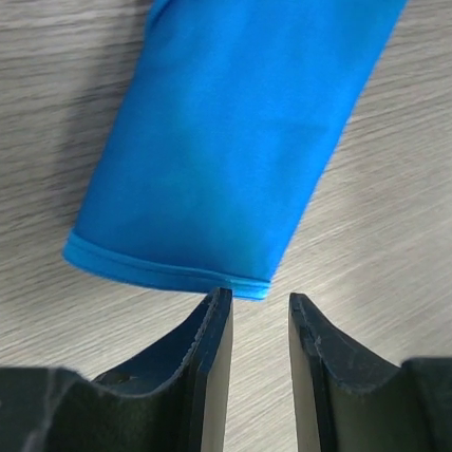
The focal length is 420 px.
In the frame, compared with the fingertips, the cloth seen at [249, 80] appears higher.
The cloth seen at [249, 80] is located 0.073 meters from the end effector's fingertips.
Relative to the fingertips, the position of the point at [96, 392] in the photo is lower.
